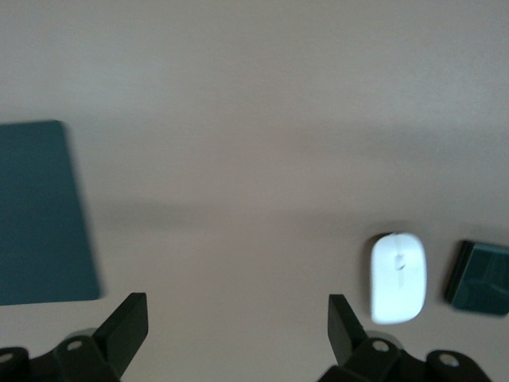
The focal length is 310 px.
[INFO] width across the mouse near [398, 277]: 5.9 centimeters
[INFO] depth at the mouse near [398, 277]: 33.0 centimeters
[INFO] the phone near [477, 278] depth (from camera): 34.7 centimeters
